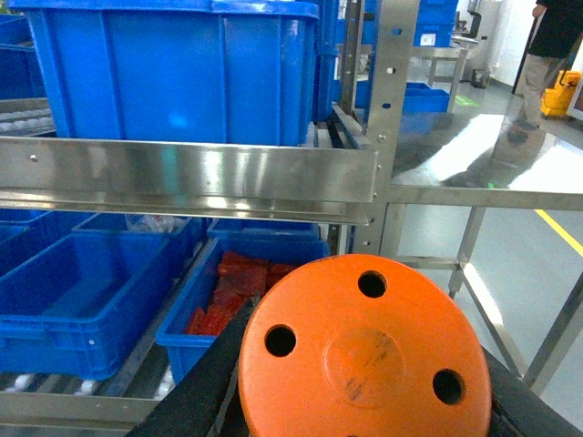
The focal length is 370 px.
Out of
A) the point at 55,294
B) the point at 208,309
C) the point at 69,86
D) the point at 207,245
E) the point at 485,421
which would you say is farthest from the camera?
the point at 207,245

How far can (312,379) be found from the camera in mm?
63

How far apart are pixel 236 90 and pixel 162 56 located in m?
0.091

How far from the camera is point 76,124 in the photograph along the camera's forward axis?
45.9cm

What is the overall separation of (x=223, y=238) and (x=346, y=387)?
109.1 cm

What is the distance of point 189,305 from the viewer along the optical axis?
0.851 metres

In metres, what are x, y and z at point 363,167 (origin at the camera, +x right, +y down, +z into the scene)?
(0.081, -0.075, 0.459)

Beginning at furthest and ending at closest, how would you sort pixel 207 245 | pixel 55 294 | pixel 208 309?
pixel 207 245 > pixel 55 294 > pixel 208 309

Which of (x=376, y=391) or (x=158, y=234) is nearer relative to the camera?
(x=376, y=391)

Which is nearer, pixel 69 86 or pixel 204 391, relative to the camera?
pixel 204 391

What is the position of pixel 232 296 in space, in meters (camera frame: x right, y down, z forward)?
(-0.173, 0.184, 0.971)

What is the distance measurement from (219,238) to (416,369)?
1.095 m

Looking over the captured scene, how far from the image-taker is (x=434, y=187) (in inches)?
27.58

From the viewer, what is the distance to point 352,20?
1.038 metres

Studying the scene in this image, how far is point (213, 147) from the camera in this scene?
1.456 ft

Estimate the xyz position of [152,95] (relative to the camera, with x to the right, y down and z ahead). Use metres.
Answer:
(-0.175, -0.159, 0.437)

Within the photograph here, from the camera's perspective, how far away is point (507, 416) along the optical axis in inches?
2.44

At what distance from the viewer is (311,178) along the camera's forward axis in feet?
1.523

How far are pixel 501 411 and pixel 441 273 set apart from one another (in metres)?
1.835

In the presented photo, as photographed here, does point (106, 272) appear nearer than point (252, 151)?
No

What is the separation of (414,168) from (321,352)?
2.521ft

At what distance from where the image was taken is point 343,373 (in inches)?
2.50

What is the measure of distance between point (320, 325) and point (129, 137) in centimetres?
47.1
